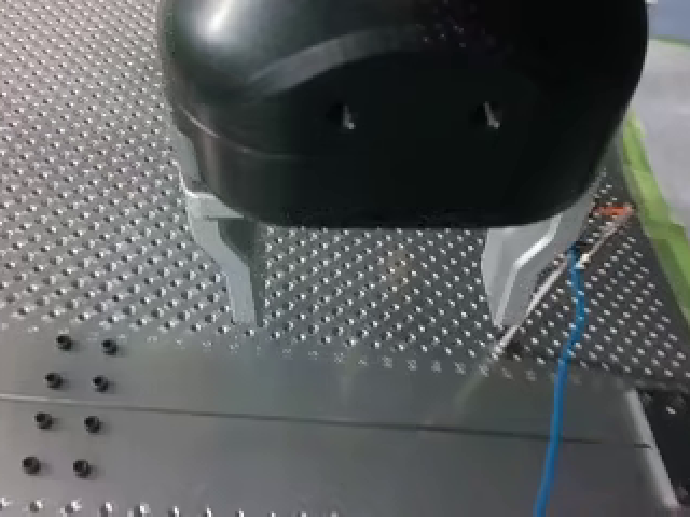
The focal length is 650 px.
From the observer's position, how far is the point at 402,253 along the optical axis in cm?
59.0

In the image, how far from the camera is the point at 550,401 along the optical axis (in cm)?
52.0

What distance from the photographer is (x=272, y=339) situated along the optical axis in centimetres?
49.8

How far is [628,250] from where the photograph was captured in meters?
0.664

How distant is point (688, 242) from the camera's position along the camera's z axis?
69.7cm

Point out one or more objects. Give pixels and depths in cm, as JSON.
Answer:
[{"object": "thin post", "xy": [544, 296], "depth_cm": 59.6}]

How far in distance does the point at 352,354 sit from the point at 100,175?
270mm

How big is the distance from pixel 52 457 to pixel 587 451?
37.8 centimetres

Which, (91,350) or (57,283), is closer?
(91,350)

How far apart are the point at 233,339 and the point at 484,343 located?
0.206m

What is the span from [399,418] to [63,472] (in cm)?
22.9

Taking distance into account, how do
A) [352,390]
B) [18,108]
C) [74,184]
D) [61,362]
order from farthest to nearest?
1. [18,108]
2. [74,184]
3. [352,390]
4. [61,362]

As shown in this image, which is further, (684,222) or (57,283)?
(684,222)

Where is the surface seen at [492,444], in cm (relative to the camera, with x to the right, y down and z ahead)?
(10.8, 13.7, 48.1)

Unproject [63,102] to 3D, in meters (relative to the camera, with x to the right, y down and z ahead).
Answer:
(-0.265, -0.147, 0.618)

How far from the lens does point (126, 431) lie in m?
0.423

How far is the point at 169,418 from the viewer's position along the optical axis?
0.436m

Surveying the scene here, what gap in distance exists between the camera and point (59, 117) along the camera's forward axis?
60.4 centimetres
